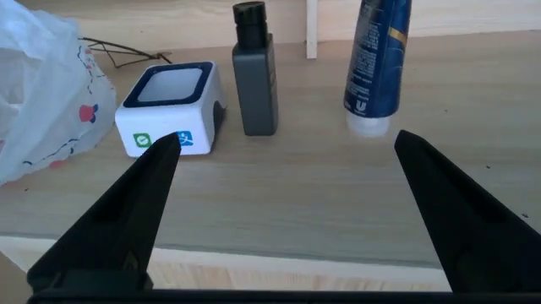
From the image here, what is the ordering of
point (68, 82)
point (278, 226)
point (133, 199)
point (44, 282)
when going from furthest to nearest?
point (68, 82) > point (278, 226) > point (133, 199) > point (44, 282)

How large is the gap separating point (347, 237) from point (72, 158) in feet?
1.016

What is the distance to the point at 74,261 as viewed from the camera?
0.064 m

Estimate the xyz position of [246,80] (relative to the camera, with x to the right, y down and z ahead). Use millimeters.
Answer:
(-24, -72, 278)

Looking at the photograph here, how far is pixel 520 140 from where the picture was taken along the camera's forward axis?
26.4cm

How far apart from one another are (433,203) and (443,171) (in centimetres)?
1.1

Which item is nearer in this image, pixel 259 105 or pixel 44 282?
pixel 44 282

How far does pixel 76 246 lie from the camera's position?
67 millimetres

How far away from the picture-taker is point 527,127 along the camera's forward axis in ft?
0.907

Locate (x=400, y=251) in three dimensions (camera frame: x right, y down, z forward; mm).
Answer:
(93, 71, 198)

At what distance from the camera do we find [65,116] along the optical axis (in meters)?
0.298

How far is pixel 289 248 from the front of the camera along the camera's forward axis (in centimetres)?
21.1

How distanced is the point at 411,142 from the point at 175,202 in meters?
0.215

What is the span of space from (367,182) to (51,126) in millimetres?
316

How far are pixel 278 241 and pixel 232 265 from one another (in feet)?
0.144

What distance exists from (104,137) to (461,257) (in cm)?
37.3

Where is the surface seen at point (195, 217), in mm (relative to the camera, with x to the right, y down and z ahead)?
(-66, 57, 244)

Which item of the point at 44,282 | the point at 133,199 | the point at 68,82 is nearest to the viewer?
the point at 44,282

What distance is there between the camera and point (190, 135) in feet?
0.940

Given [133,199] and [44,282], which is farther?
[133,199]

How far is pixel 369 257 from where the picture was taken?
0.648ft

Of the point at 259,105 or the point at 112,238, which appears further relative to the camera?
the point at 259,105

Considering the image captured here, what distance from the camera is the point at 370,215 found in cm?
22.4
